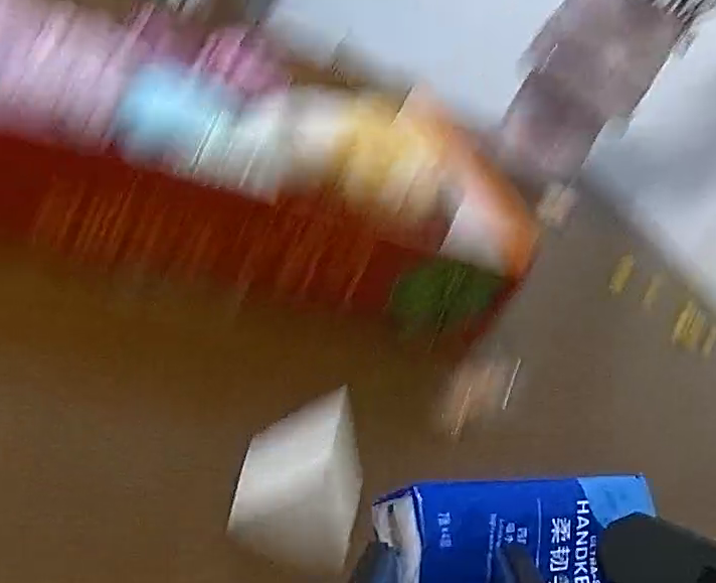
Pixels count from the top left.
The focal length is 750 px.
Let me know whether pixel (377,15) is farther from the camera than 200 cm. (yes/no)
Answer:
No
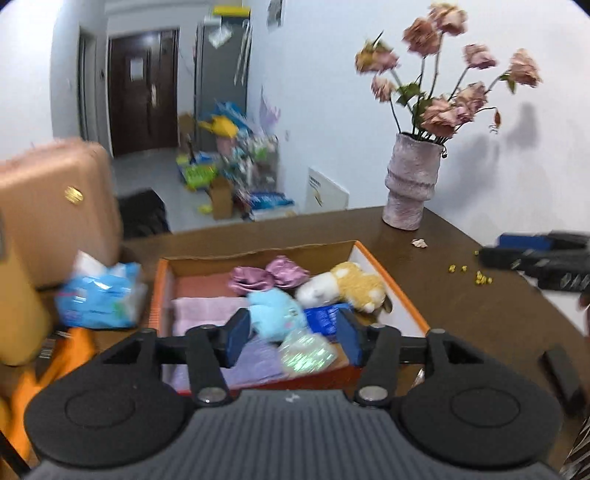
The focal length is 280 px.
Let me know whether pixel (317,207) is farther from the camera than 80 cm. (yes/no)
Answer:
Yes
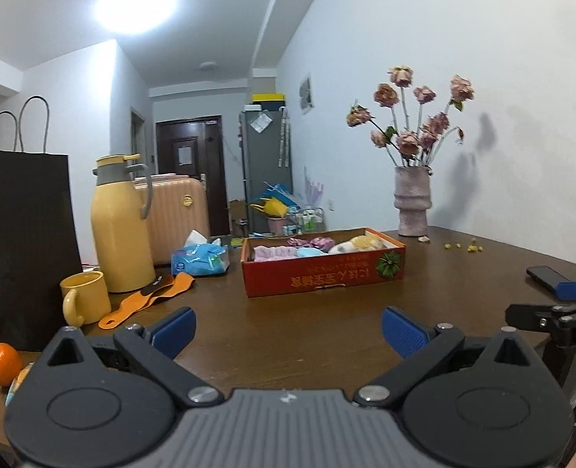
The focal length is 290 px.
Let me know whether pixel (188,3) is farther from the camera than 500 cm. (yes/no)
Answer:
No
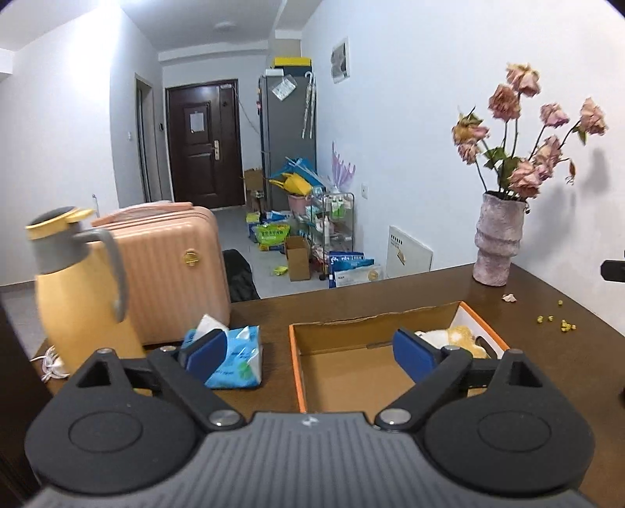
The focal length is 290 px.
Let me know whether pixel (353,270) is farther from the camera than 100 cm. (yes/no)
Answer:
Yes
